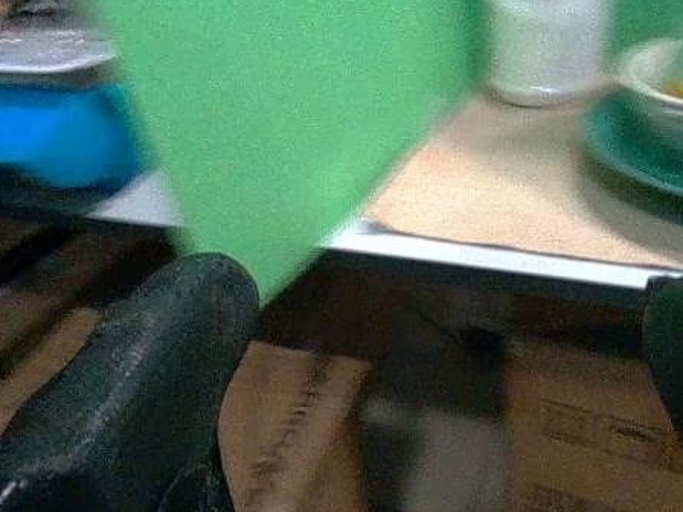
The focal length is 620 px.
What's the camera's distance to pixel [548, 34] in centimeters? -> Around 48.7 cm
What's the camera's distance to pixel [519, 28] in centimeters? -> Around 49.0 cm
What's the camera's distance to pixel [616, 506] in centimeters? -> Around 62.8 cm
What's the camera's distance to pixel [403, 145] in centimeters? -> Around 46.1 cm
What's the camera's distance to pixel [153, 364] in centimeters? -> Around 7.0 cm
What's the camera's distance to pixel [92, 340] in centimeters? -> Around 7.3 cm
